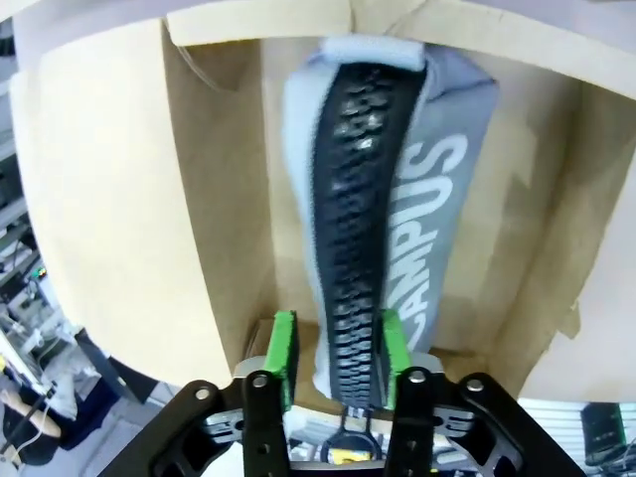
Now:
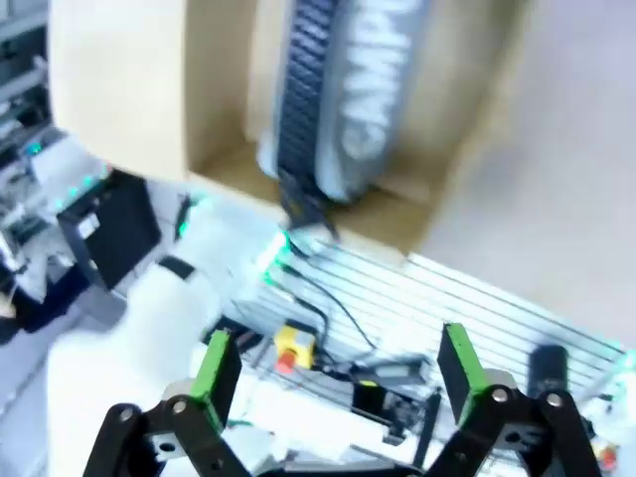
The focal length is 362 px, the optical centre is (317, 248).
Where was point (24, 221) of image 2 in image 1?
[43, 344]
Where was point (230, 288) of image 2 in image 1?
hidden
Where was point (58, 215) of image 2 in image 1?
[75, 335]
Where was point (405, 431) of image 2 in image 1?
out of view
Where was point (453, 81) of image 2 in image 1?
[503, 244]
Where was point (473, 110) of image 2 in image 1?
[524, 267]
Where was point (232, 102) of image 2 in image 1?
[265, 298]
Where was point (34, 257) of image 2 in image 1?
[59, 379]
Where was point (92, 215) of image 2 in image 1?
hidden
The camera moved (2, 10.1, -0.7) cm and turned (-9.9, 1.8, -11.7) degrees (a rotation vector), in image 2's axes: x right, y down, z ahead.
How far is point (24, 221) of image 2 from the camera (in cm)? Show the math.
Same point in image 1: (43, 344)
Lens distortion: too large to triangulate
Depth by eye ≈ 165.5 cm
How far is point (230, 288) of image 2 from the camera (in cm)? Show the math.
Same point in image 1: hidden, so can't triangulate
Depth by eye ≈ 48.6 cm
